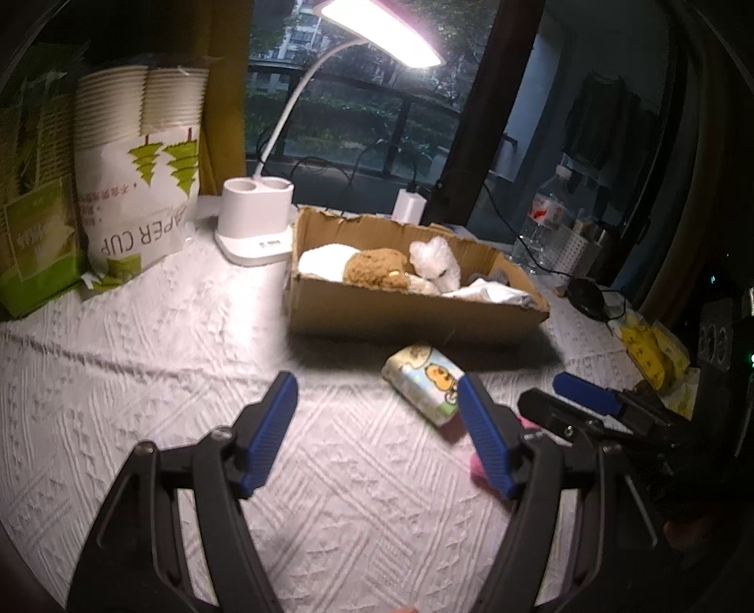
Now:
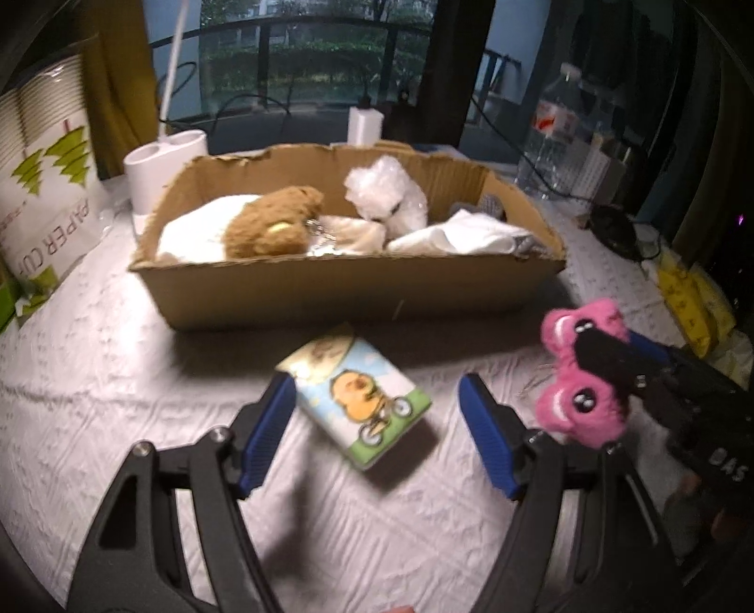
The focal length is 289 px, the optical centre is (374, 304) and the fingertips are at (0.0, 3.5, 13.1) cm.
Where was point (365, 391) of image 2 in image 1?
[444, 375]
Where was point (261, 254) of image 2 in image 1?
[386, 288]
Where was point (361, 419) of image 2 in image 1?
[445, 389]
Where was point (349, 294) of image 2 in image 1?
[428, 321]
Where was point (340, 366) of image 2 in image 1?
[428, 361]
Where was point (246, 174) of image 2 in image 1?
[339, 230]
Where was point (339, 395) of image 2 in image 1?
[431, 376]
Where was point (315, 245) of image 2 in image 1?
[410, 288]
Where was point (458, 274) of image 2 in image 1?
[489, 315]
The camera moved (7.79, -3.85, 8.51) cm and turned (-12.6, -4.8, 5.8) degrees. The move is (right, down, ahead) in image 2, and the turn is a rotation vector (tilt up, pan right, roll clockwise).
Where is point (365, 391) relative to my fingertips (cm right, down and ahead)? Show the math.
In image 1: (444, 375)
Lens distortion: small
With the camera's turn undone = (444, 375) rotated by (12.6, 4.8, -5.8) degrees = (472, 302)
Disparity in x = 472 - 365 = 107 px
Pixels from centre = 472 - 374 = 98 px
Depth = (focal length × move right - pixels from centre × move ahead) / disparity = (289 × 7.79 - 98 × 8.51) / 107 = (2251.31 - 833.98) / 107 = 1417.33 / 107 = 13.2 cm
Right of the camera ≈ -0.4 cm
Down from the camera ≈ 4.2 cm
Offset = (right, down, depth) - fingertips = (-0.4, 4.2, 13.2) - (0.0, 3.5, 13.1) = (-0.4, 0.7, 0.1) cm
Would closing now pinch that exact spot? yes
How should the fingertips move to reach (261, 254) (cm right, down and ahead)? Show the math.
In image 1: (386, 288)
Lens distortion: small
With the camera's turn undone = (386, 288) rotated by (12.6, 4.8, -5.8) degrees = (406, 220)
Disparity in x = 406 - 261 = 145 px
Pixels from centre = 406 - 374 = 32 px
Depth = (focal length × move right - pixels from centre × move ahead) / disparity = (289 × 7.79 - 32 × 8.51) / 145 = (2251.31 - 272.32) / 145 = 1978.99 / 145 = 13.6 cm
Right of the camera ≈ -5.7 cm
Down from the camera ≈ -2.5 cm
Offset = (right, down, depth) - fingertips = (-5.7, -2.5, 13.6) - (0.0, 3.5, 13.1) = (-5.7, -6.0, 0.5) cm
Would closing now pinch that exact spot? no
